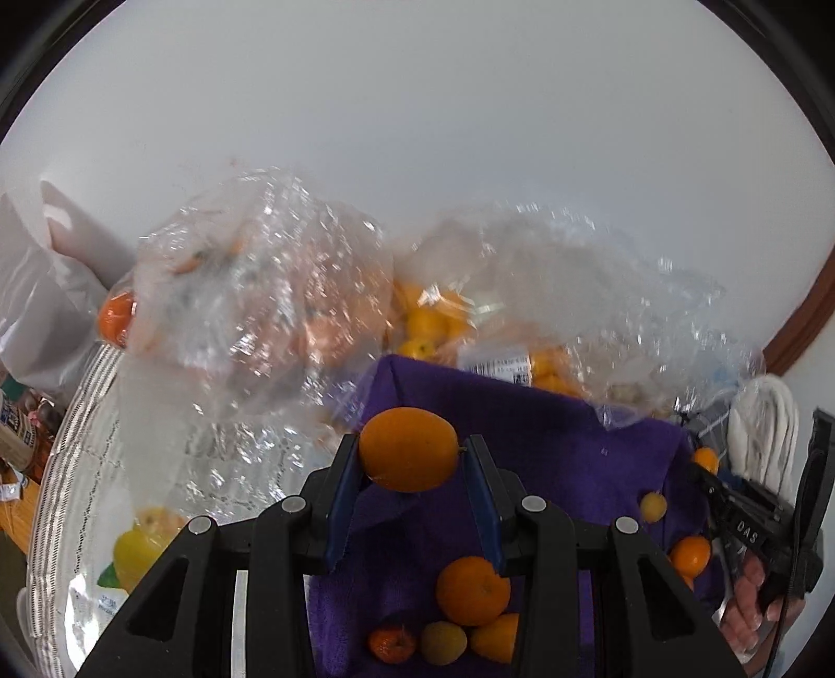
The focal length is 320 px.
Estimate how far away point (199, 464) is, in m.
0.150
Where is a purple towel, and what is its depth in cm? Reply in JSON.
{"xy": [595, 472], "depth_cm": 22.2}
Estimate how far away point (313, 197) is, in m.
0.172
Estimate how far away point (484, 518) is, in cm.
8.1
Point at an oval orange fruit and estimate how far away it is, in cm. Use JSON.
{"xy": [410, 448], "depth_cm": 10.4}
